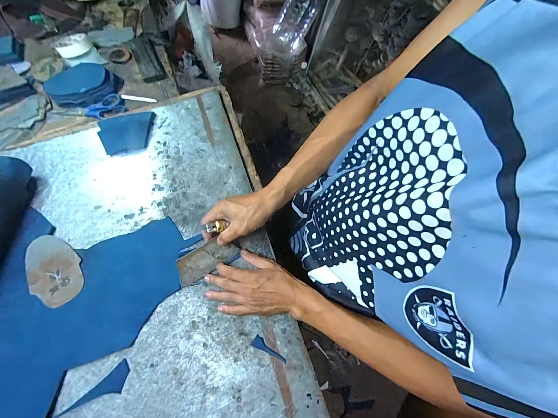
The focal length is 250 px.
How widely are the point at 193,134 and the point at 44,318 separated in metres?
0.436

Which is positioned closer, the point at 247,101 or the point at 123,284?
the point at 123,284

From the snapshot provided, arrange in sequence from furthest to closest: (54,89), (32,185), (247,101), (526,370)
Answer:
1. (247,101)
2. (54,89)
3. (32,185)
4. (526,370)

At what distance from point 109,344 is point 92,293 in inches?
3.65

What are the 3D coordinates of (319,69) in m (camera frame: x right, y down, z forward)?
(0.274, -0.944, 1.702)

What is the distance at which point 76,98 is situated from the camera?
1.951ft

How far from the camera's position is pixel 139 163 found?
0.540 metres

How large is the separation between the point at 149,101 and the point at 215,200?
329 mm

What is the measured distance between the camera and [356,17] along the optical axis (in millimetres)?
1563

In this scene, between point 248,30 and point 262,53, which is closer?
point 262,53

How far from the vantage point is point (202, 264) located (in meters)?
0.443

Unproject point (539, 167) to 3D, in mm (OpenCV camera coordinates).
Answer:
(149, -24, 144)

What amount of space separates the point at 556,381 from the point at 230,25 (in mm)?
2420

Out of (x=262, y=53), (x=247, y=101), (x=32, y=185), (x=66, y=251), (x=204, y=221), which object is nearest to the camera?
(x=204, y=221)

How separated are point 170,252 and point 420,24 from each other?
1.570 m

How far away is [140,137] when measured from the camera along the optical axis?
0.549 meters

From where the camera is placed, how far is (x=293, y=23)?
151.4 centimetres

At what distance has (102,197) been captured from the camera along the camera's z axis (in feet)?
1.684

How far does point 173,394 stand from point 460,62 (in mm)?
548

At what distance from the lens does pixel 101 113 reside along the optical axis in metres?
0.597

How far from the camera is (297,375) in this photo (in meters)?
0.409

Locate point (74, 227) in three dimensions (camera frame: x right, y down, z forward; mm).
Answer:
(-398, 35, 488)

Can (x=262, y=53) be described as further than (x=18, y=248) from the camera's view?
Yes
